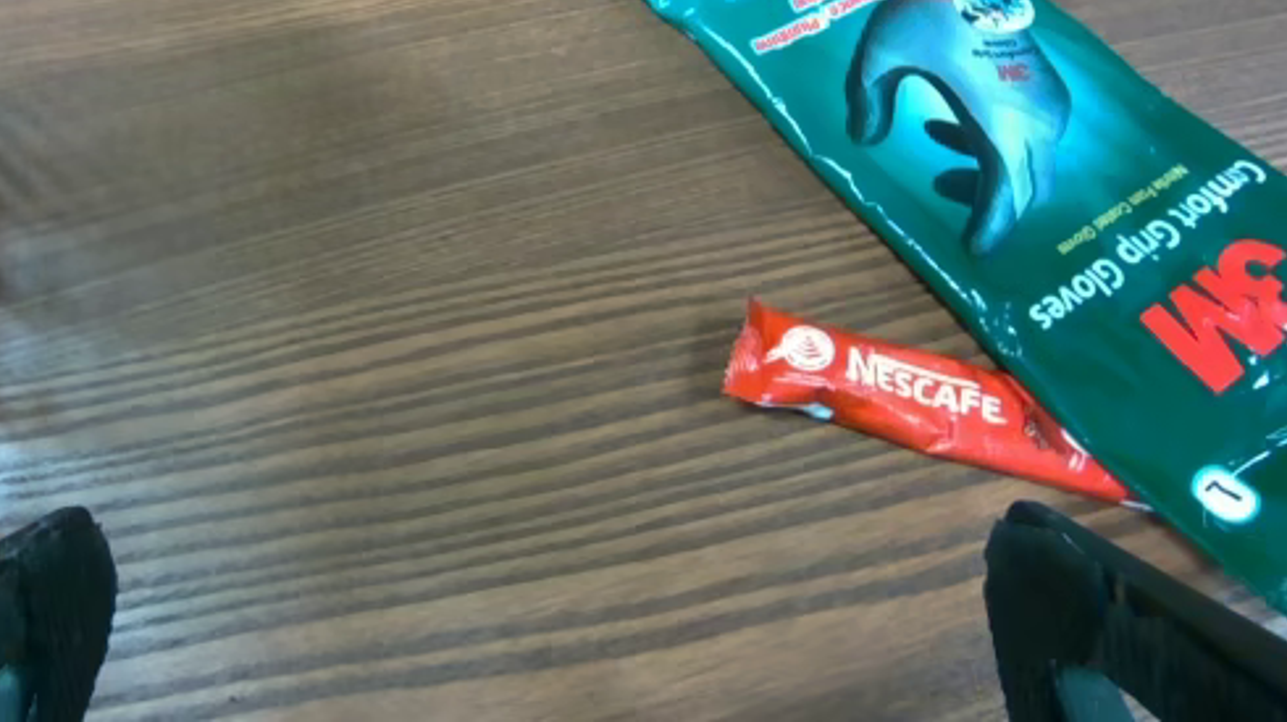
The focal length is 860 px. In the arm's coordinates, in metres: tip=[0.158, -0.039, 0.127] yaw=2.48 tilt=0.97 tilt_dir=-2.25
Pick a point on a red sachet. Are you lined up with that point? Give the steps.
Red sachet: at (952, 408)
Spot straight below the gripper: (537, 650)
Error right in the image ≈ 0.118 m
Error up in the image ≈ 0.063 m
Image right, in the arm's axes = (cos(yaw), sin(yaw)) = (cos(2.48), sin(2.48)) = (-0.789, 0.614)
Image up, in the arm's axes = (-sin(yaw), cos(yaw)) = (-0.614, -0.789)
Move = error right × image right + error up × image up = 0.118 × (-0.789, 0.614) + 0.063 × (-0.614, -0.789) = (-0.132, 0.023) m
Target = tip + move = (0.158, -0.039) + (-0.132, 0.023) = (0.026, -0.016) m
Length of the move = √((-0.132)² + 0.023²) = 0.134 m
Lined up (within 0.02 m)? 0.134 ≥ 0.02, so no
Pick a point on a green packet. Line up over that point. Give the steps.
Green packet: at (1156, 276)
Spot straight below the gripper: (537, 650)
Error right in the image ≈ 0.192 m
Error up in the image ≈ 0.105 m
Image right, in the arm's axes = (cos(yaw), sin(yaw)) = (cos(2.48), sin(2.48)) = (-0.789, 0.614)
Image up, in the arm's axes = (-sin(yaw), cos(yaw)) = (-0.614, -0.789)
Move = error right × image right + error up × image up = 0.192 × (-0.789, 0.614) + 0.105 × (-0.614, -0.789) = (-0.216, 0.035) m
Target = tip + move = (0.158, -0.039) + (-0.216, 0.035) = (-0.058, -0.004) m
Length of the move = √((-0.216)² + 0.035²) = 0.219 m
Already lined up (within 0.02 m)? 0.219 ≥ 0.02, so no
